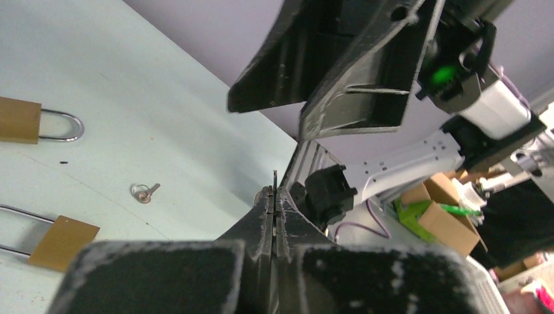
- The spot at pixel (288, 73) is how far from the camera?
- Approximately 18.4 cm
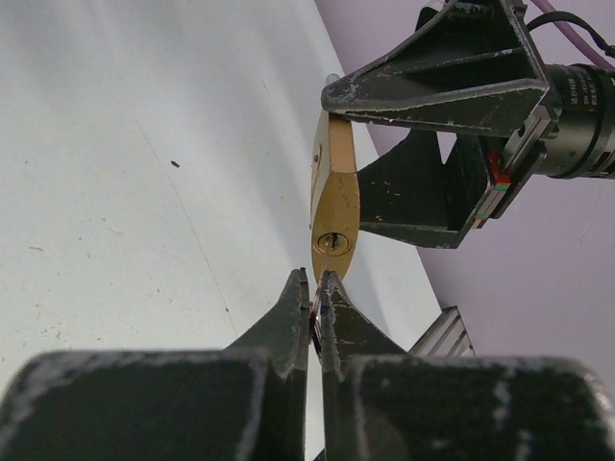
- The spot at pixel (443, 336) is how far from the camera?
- Approximately 65.5 cm
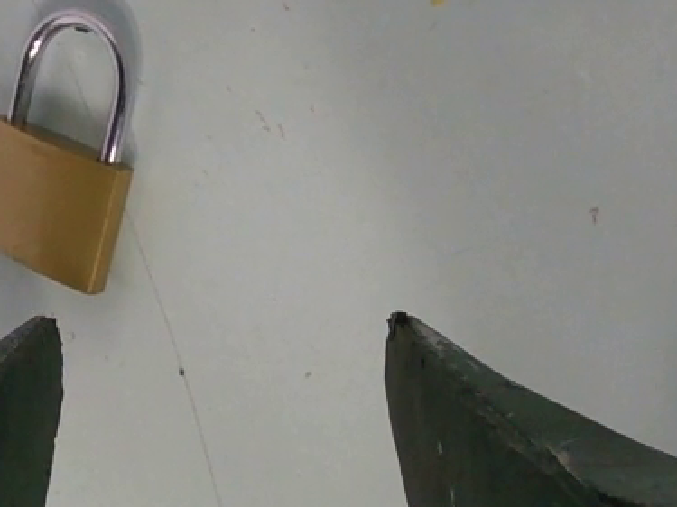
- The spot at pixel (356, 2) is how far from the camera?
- Approximately 23.9 cm
